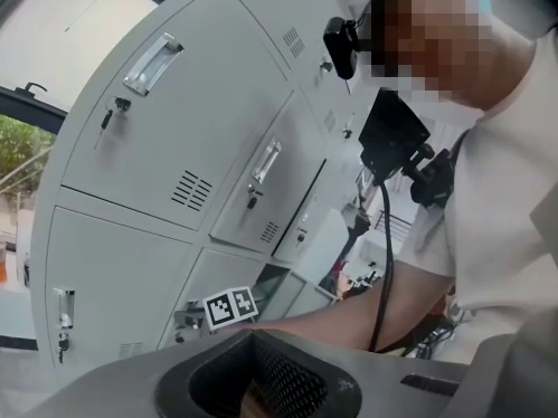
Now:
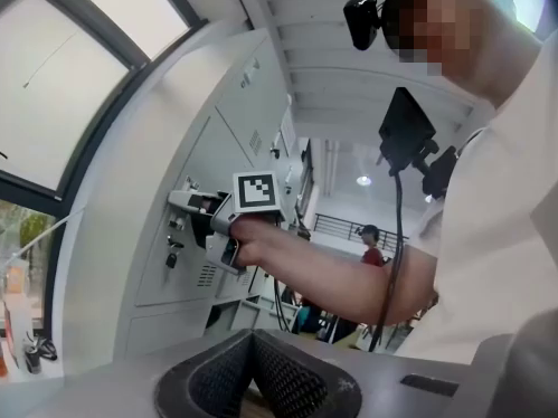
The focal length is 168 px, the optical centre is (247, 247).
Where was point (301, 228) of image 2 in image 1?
[361, 212]
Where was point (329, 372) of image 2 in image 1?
on the gripper
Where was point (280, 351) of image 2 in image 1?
on the gripper
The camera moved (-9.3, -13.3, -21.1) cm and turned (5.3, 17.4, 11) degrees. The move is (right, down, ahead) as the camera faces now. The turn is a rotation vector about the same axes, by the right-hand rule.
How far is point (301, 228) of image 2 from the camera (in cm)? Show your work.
Same point in image 1: (361, 212)
Lens distortion: too large to triangulate
Estimated depth ≈ 206.4 cm
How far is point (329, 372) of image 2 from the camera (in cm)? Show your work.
Same point in image 1: it moves with the camera, so can't triangulate
Estimated depth ≈ 5.7 cm
